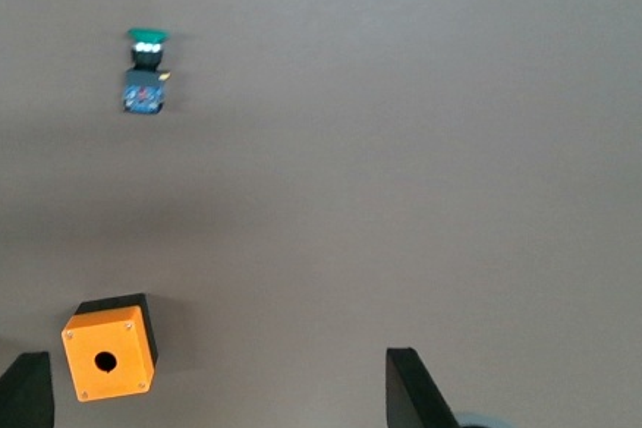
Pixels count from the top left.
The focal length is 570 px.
The orange box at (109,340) lies roughly 43 centimeters from the fingertips.
